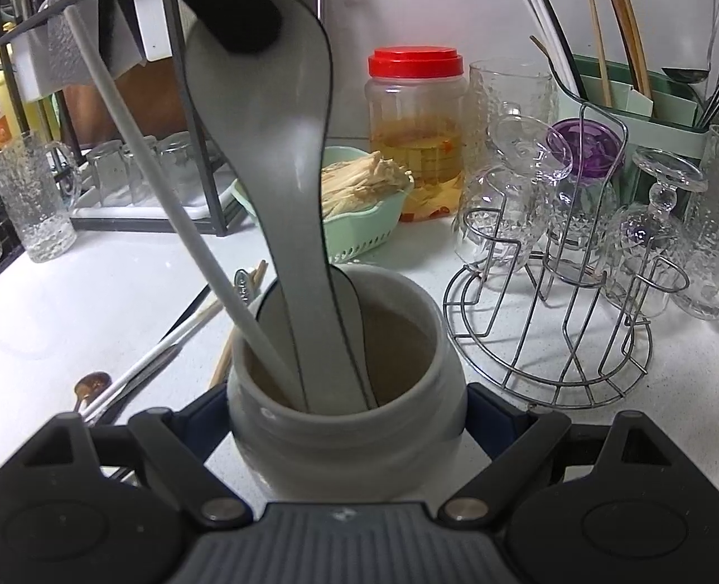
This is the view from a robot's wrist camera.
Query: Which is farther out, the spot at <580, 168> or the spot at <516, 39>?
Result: the spot at <516, 39>
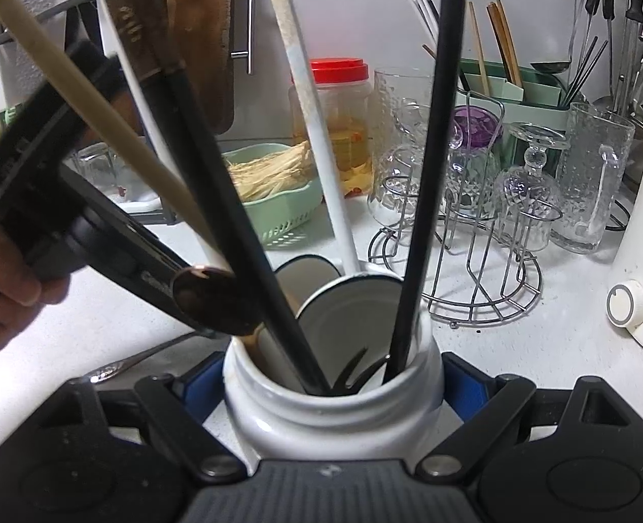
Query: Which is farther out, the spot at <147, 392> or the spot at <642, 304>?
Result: the spot at <642, 304>
